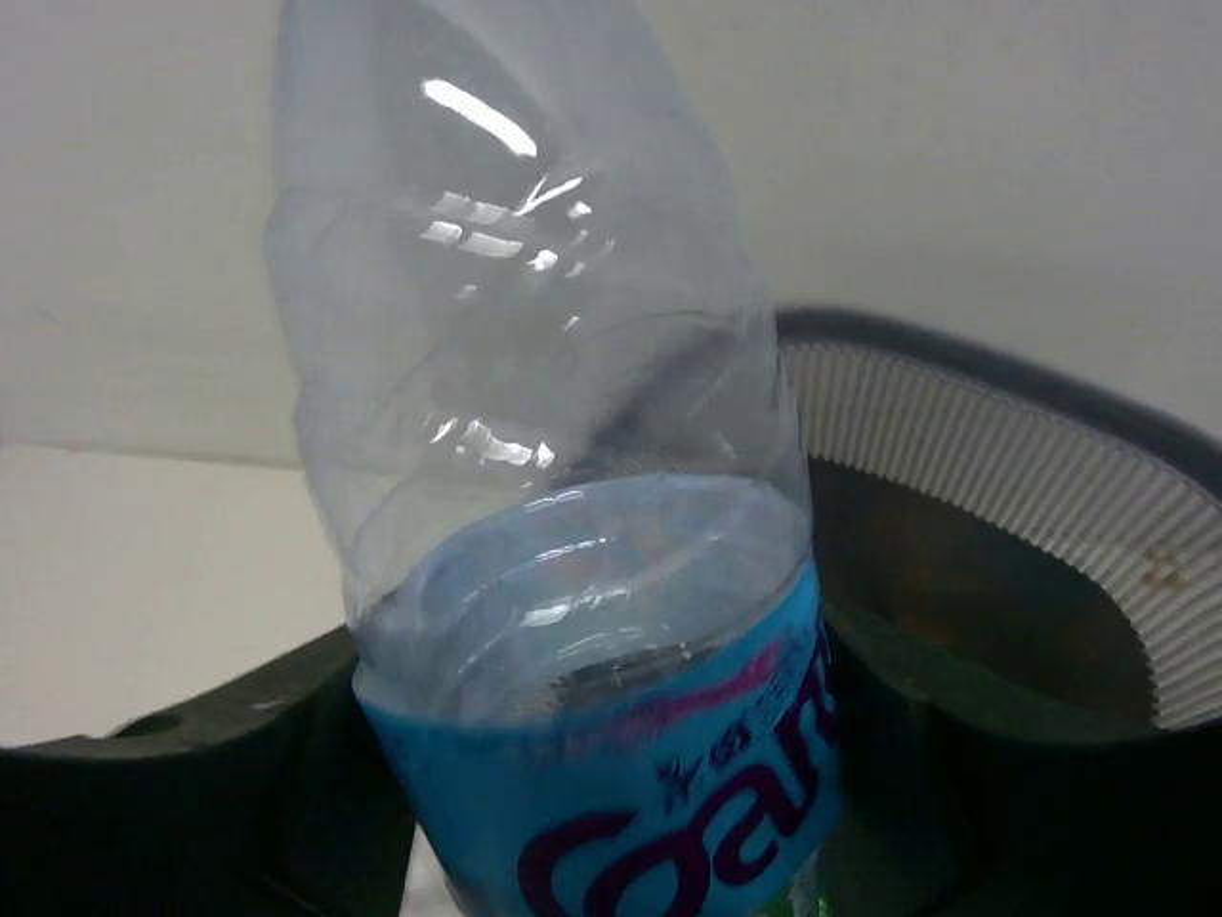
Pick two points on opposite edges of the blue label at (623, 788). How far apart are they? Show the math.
True span ≈ 5.3 cm
Edges: (436, 850), (832, 721)
Span in pixels = √((832 − 436)² + (850 − 721)²) = 416 px
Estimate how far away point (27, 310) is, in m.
0.55
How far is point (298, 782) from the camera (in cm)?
7.7
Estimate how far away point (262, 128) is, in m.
0.37
